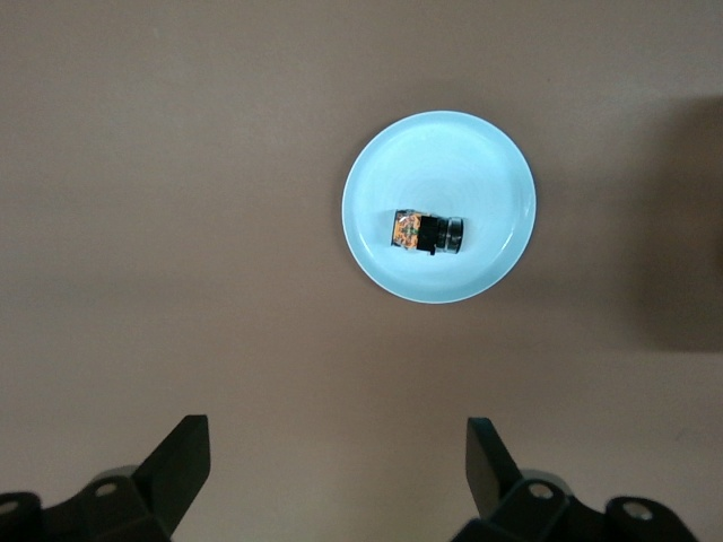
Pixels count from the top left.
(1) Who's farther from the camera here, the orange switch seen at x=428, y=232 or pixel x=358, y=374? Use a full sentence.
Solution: As for the orange switch seen at x=428, y=232 and pixel x=358, y=374, the farther away is pixel x=358, y=374.
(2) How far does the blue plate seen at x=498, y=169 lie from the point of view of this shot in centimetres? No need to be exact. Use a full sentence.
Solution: From the viewpoint of this photo, the blue plate seen at x=498, y=169 is 42 centimetres away.
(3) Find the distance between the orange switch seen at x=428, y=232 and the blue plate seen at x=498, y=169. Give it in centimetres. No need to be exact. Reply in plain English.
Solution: Straight-line distance, the orange switch seen at x=428, y=232 to the blue plate seen at x=498, y=169: 9 centimetres.
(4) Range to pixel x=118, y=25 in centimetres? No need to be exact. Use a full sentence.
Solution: The depth at pixel x=118, y=25 is 41 centimetres.
